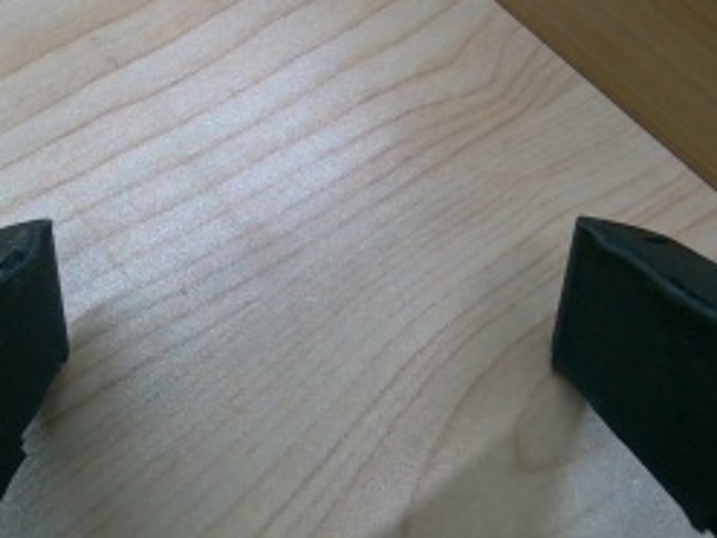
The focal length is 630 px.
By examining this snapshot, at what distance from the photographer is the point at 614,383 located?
8.6 centimetres

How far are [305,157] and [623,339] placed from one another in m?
0.06

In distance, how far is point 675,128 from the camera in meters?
0.12

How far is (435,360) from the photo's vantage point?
0.10m

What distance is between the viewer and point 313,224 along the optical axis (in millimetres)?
109

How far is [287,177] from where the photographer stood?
0.11 metres

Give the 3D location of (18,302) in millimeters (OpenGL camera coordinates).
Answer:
(-42, -4, -73)

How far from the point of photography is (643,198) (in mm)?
120

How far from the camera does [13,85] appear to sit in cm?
11.3

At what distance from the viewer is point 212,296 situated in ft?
0.33

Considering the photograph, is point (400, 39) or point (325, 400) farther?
point (400, 39)

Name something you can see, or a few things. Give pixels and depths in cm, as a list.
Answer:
- box wall (698, 56): 11.1 cm

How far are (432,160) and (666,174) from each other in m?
0.04

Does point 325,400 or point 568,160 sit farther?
point 568,160

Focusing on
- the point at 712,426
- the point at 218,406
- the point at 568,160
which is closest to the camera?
the point at 712,426

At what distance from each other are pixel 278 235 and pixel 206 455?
0.04 meters

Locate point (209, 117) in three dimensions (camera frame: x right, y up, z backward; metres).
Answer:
(-0.028, 0.029, -0.116)
